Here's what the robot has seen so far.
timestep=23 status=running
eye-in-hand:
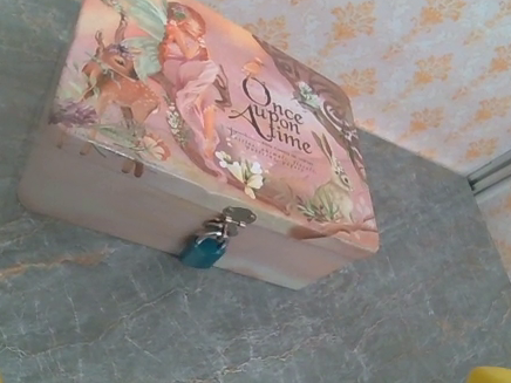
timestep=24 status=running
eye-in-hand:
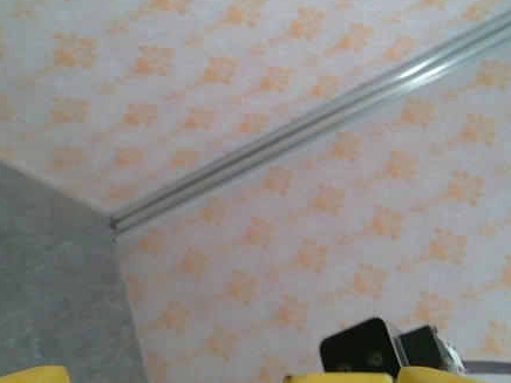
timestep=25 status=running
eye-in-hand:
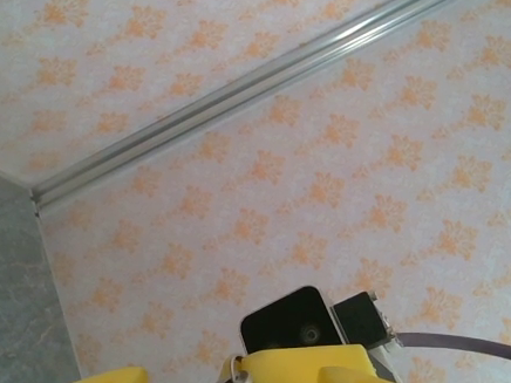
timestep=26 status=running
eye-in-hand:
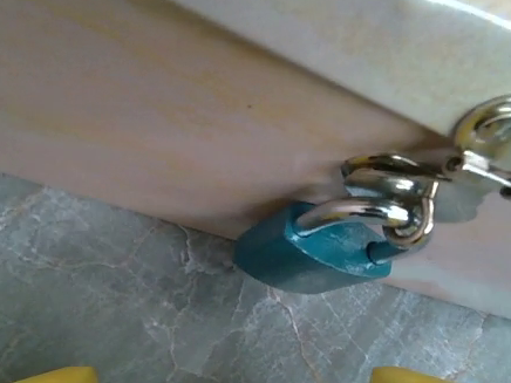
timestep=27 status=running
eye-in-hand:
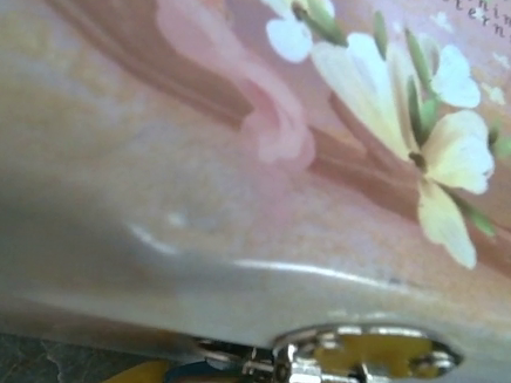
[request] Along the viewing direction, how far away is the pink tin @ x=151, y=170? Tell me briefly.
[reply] Looks like 3.3 cm.
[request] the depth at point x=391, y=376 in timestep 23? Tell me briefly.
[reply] 41.0 cm from the camera.
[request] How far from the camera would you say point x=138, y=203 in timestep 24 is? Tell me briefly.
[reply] Roughly 81.4 cm.
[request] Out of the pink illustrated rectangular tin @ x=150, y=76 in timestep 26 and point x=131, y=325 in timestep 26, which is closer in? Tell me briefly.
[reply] The closer one is the pink illustrated rectangular tin @ x=150, y=76 in timestep 26.
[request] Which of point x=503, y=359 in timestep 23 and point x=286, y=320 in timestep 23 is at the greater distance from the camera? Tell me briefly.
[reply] Point x=503, y=359 in timestep 23 sits farther back.
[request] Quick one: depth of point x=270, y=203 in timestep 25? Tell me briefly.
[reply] Roughly 69.2 cm.
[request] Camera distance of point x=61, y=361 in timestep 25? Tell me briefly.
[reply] 55.8 cm.
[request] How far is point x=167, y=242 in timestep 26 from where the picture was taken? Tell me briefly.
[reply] The depth is 11.2 cm.
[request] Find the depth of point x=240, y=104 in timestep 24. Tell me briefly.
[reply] Roughly 69.6 cm.
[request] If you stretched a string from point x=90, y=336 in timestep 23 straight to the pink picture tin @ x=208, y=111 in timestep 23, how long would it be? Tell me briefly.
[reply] Approximately 16.1 cm.
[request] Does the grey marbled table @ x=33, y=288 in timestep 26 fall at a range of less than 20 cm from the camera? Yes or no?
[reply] yes
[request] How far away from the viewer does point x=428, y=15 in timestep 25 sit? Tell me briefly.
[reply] The depth is 72.9 cm.
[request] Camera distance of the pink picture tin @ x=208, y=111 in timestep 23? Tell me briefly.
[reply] Around 30.7 cm.
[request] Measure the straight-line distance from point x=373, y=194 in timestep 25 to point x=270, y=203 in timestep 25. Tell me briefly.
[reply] About 14.8 cm, straight-line.
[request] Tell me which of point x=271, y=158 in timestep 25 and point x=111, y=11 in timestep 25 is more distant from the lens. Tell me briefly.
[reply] Point x=271, y=158 in timestep 25 is deeper.
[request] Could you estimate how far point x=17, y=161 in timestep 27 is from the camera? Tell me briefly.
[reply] 3.1 cm, roughly.
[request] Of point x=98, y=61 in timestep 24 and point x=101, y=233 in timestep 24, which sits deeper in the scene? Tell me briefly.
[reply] Point x=101, y=233 in timestep 24 is further away.
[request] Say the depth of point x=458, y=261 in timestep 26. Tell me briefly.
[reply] Maybe 11.4 cm.
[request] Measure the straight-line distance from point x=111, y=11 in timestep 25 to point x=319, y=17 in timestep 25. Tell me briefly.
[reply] They're about 30.5 cm apart.
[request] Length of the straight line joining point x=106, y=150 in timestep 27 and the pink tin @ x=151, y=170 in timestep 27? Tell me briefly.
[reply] Approximately 0.3 cm.
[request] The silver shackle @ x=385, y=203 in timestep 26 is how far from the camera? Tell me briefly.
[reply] Depth: 7.5 cm.
